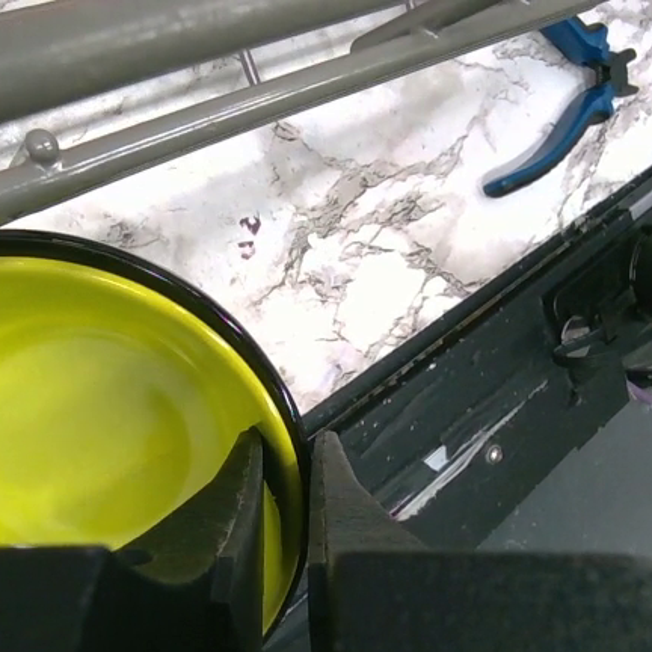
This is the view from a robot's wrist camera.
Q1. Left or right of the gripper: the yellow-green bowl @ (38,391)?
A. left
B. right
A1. A. left

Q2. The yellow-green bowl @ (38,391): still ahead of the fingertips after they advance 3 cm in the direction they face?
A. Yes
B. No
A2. B. No

